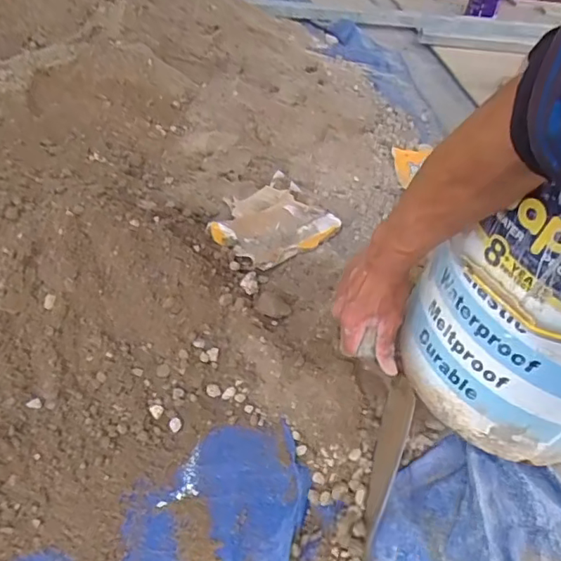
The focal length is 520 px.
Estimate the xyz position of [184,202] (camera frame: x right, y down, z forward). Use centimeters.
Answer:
(-15.2, -12.4, 82.3)

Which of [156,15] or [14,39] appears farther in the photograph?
[156,15]

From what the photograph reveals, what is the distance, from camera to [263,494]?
54.7 centimetres

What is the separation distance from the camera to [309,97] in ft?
3.712

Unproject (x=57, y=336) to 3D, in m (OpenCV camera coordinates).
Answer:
(-0.247, 0.062, 0.576)

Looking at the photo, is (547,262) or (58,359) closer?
(547,262)

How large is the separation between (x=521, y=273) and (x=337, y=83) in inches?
35.70

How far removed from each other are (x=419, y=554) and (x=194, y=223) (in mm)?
506

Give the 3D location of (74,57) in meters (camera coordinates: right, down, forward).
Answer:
(-0.360, -0.390, 0.907)

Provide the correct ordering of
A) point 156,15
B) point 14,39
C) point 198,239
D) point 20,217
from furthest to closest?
point 156,15
point 14,39
point 198,239
point 20,217

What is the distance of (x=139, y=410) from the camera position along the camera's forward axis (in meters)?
0.588

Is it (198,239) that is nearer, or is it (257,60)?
(198,239)

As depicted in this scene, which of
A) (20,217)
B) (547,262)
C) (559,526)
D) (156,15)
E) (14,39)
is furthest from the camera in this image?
(156,15)

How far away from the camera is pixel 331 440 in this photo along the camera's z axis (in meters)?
0.576

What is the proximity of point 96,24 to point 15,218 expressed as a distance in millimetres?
554

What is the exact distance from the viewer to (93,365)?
58.7 centimetres

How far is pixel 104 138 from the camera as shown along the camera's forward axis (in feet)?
2.868

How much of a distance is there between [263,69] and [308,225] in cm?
54.0

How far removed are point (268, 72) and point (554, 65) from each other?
98.4cm

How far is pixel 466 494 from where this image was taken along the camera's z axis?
1.843 feet

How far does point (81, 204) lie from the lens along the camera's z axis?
0.633 metres

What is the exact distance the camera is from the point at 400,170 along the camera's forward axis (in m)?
1.048

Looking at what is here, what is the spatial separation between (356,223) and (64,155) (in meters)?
0.488
